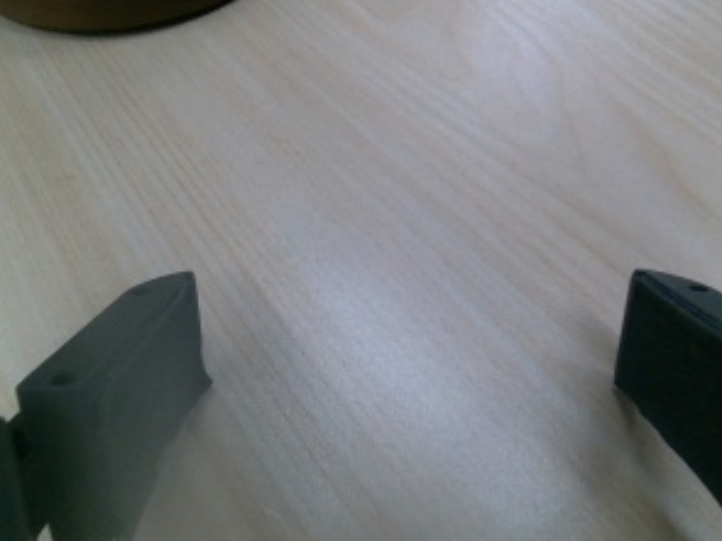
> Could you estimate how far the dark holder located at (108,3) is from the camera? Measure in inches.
5.6 in
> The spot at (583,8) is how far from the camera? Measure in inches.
6.1 in
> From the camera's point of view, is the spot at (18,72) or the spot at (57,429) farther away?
the spot at (18,72)
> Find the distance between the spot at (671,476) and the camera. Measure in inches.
3.7 in
